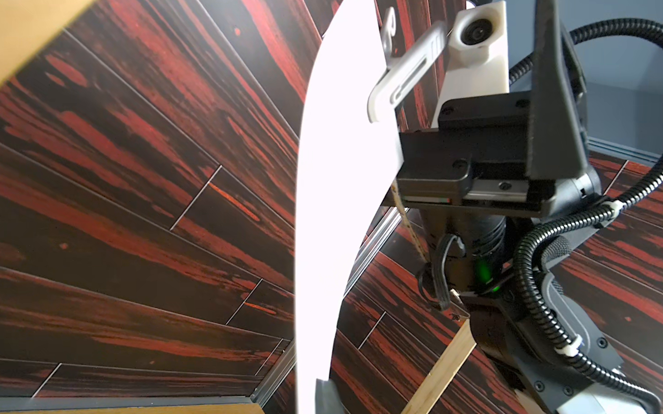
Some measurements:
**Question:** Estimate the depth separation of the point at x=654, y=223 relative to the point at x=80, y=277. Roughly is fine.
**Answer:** 29 centimetres

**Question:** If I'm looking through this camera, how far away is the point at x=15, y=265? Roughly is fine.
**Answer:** 29 centimetres

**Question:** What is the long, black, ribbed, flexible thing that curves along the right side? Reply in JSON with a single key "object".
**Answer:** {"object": "corrugated cable sleeve"}

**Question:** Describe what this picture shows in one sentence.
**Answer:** A black robot arm with ribbed cables is seen close up beside a bright white curved object, with dark panels streaked with red behind them.

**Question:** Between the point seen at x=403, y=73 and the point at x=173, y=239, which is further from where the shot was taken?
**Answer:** the point at x=173, y=239

